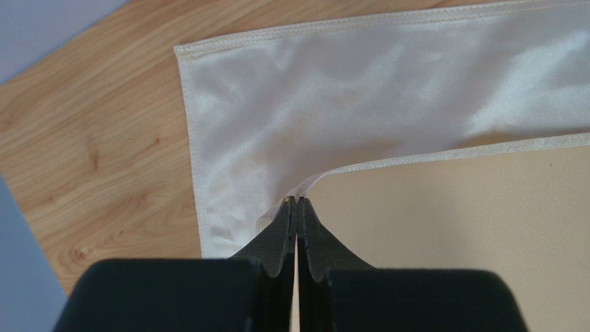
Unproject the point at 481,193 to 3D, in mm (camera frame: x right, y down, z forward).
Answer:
(111, 15, 180)

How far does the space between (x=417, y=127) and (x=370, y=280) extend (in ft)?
0.548

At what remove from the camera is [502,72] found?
167mm

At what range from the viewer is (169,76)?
20.7cm

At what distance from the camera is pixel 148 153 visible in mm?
221

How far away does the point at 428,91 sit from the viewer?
0.580 feet

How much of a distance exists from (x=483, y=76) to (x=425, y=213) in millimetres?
87

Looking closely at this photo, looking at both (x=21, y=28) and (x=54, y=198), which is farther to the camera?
(x=54, y=198)

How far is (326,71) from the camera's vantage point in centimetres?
18.6

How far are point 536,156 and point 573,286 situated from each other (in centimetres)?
8.4

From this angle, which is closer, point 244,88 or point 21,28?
point 244,88

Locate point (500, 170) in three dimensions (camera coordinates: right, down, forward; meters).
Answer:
(0.120, 0.001, 0.176)

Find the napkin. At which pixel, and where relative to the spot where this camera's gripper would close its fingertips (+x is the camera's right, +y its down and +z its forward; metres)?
[388, 90], offset (0.055, -0.066, 0.032)

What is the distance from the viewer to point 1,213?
26.6 centimetres

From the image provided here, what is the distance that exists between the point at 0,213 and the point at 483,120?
39.3 centimetres

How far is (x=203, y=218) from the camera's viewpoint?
0.730 ft

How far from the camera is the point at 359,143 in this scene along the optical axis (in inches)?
7.48

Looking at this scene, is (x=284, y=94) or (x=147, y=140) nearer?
(x=284, y=94)
